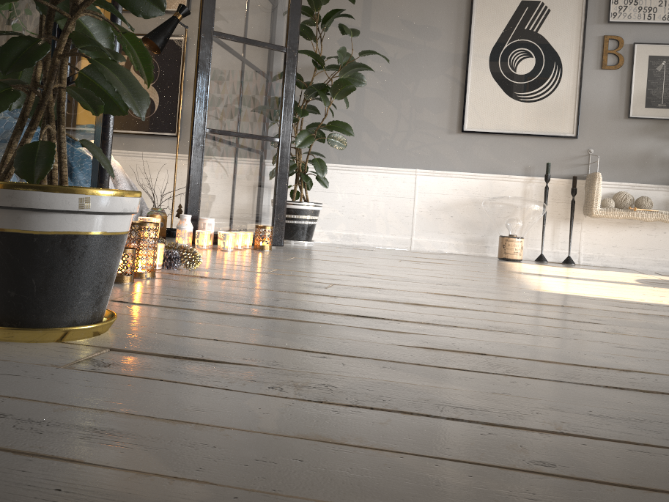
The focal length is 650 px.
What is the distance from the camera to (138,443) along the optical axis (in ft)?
2.59

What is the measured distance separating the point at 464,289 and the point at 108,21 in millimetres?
1715

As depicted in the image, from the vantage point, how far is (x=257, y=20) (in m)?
3.75

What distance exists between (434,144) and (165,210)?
85.2 inches

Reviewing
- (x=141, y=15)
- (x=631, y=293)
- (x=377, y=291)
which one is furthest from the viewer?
(x=631, y=293)

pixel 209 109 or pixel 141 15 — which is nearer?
pixel 141 15

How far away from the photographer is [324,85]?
14.0ft

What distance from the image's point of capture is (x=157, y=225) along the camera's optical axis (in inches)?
86.6

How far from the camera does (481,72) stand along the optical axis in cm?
463

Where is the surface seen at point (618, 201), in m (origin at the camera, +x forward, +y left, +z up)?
(4.41, -1.94, 0.34)

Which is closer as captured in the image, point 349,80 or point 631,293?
point 631,293

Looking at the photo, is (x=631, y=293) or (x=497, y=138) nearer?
(x=631, y=293)

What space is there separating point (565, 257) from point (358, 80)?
1.92 meters

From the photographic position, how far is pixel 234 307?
1771 millimetres

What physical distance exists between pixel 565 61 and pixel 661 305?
2551 millimetres

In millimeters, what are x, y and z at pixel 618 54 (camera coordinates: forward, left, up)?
(4463, -1993, 1378)

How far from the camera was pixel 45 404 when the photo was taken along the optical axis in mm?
895

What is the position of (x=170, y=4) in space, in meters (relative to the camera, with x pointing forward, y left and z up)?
(5.01, 1.30, 1.95)

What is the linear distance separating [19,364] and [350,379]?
1.78 ft

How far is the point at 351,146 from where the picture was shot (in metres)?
4.85

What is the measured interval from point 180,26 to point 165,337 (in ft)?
14.0

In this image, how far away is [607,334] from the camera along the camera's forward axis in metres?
1.79

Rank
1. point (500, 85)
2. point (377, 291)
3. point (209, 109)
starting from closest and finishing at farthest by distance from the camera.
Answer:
point (377, 291) < point (209, 109) < point (500, 85)
